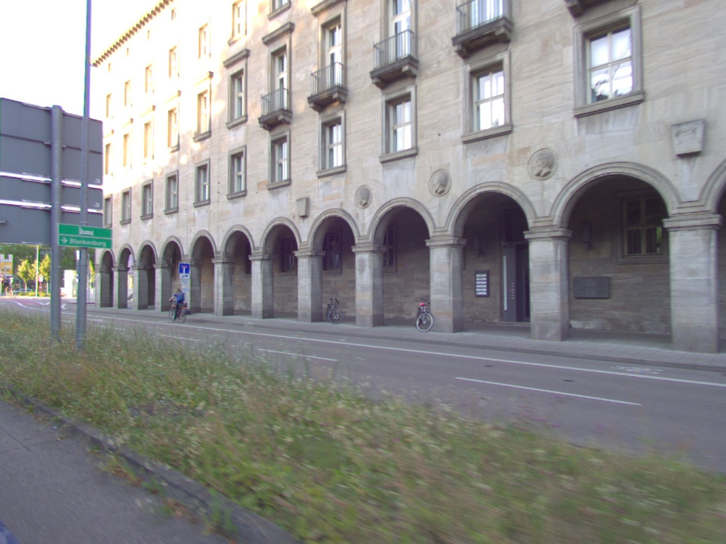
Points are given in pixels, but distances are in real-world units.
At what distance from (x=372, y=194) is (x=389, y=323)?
17.6ft

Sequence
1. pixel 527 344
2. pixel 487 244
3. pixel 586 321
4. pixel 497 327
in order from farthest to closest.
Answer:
pixel 487 244 → pixel 497 327 → pixel 586 321 → pixel 527 344

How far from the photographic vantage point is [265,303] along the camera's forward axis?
23.9 m

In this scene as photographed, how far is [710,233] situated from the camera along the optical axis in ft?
38.5

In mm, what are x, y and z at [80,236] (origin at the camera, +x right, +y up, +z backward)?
(-5364, 662, -8992)

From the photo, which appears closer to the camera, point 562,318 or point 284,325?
point 562,318

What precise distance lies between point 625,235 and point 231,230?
1849 cm

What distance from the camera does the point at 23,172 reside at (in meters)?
9.86

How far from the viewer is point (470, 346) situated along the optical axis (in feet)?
45.9

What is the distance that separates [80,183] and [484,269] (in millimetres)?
14423

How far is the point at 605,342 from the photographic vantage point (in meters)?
13.6

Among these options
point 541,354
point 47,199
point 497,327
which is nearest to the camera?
point 47,199

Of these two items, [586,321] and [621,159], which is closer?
[621,159]

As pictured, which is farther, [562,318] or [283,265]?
[283,265]

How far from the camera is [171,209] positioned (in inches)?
1186

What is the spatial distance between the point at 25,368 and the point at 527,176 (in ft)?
44.0

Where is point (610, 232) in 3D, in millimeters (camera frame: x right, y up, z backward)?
(8380, 1293, -16365)

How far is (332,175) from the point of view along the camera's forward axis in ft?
67.2

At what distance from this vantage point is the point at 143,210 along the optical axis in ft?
109

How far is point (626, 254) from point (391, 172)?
8626 mm

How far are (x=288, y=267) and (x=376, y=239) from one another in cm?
1071

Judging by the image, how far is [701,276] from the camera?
1183 cm

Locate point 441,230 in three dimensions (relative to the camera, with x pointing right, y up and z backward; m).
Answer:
(2.73, 1.43, -16.73)
